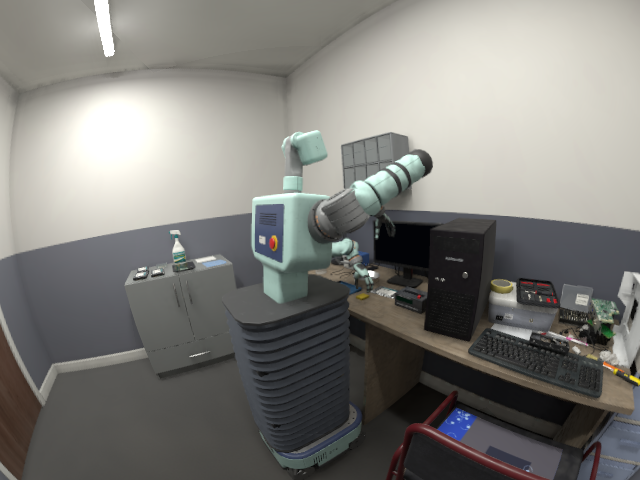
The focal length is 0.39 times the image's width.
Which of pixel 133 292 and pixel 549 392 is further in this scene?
pixel 133 292

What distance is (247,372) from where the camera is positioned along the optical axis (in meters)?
0.701

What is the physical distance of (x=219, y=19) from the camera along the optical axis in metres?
1.070

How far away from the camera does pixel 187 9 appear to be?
878mm

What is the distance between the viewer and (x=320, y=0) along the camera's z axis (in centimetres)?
102.2

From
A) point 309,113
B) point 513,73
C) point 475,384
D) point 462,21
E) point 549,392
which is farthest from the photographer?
point 309,113

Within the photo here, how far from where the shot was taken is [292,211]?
64.4cm

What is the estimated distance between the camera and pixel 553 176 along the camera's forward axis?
0.663m

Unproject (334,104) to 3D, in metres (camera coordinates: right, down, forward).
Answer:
(0.109, -1.019, 1.669)

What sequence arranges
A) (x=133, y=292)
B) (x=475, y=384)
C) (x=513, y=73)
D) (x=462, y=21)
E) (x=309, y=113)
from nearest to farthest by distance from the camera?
(x=513, y=73), (x=462, y=21), (x=475, y=384), (x=133, y=292), (x=309, y=113)

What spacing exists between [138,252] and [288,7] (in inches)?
82.03

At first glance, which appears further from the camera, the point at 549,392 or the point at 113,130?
the point at 113,130

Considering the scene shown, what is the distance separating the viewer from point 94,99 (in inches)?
46.04

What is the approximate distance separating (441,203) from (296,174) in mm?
793

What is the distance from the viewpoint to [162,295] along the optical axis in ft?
4.601

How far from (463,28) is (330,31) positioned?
1.019 m

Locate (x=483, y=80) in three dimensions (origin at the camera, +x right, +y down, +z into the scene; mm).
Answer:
(759, -741, 803)

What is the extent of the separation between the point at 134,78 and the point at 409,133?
2187 mm

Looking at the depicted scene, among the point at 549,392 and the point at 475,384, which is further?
the point at 475,384

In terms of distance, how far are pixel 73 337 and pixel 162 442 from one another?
1307 mm

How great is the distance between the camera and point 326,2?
3.425 feet

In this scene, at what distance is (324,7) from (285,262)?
162.1 cm

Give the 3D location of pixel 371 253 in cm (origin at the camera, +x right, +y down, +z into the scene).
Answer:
(34.5, 9.1, 163.4)
